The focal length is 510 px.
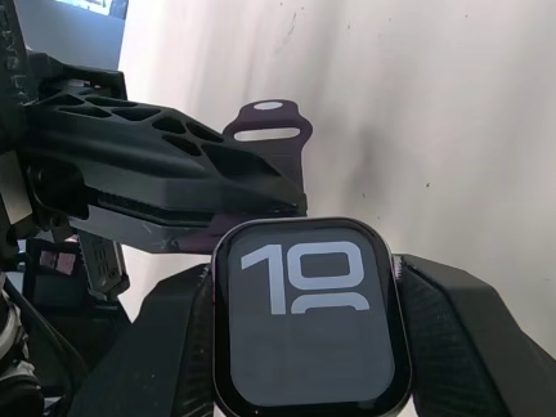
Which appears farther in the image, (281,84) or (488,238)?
(281,84)

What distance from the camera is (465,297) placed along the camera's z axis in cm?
7.7

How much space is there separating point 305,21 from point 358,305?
181 millimetres

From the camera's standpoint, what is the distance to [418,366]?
0.288 ft

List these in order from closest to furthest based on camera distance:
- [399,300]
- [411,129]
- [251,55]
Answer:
[399,300] < [411,129] < [251,55]

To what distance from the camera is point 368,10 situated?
194 millimetres

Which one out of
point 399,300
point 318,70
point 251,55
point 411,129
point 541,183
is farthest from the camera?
point 251,55

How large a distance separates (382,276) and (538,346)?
0.03 metres

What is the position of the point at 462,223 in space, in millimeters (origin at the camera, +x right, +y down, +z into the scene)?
(50, 4, 140)

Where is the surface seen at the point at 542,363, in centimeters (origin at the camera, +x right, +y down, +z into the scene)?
(3.3, 2.0, 6.5)

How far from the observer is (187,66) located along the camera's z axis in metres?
0.39

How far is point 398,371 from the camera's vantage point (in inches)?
3.29

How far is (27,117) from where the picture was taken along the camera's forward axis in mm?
120

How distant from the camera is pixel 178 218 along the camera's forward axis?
0.11 metres

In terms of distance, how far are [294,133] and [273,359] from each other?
109 mm

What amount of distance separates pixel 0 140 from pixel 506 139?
124 mm

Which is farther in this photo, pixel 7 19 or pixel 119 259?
pixel 119 259

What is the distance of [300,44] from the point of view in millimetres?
237

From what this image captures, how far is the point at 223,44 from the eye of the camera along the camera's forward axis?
1.082ft

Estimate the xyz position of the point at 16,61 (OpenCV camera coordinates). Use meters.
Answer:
(-0.061, -0.035, 0.116)

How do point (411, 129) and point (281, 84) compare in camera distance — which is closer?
point (411, 129)
